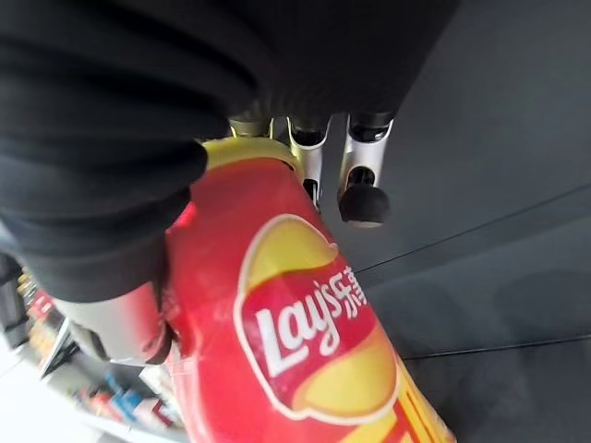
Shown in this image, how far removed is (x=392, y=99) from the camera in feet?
0.270

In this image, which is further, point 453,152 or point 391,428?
point 453,152

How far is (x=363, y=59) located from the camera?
66mm

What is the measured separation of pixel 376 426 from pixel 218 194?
0.085 m

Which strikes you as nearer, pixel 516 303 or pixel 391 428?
pixel 391 428

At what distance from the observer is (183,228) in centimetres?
8.5

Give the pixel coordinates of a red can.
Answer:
[295, 342]

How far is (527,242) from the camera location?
34.8 cm

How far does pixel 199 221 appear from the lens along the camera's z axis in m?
0.087

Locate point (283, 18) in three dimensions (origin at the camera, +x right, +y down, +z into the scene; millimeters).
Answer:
(0, -38, 51)

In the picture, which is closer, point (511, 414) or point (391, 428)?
point (391, 428)

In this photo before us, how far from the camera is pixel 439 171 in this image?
0.368 m

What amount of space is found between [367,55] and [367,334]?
8.1 cm

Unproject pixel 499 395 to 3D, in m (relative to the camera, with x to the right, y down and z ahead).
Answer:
(0.274, 0.202, 0.367)

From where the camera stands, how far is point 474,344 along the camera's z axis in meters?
0.452

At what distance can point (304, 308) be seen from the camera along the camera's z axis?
0.290 feet

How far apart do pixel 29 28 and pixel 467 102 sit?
382 millimetres

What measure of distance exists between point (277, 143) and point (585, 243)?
39.6 centimetres
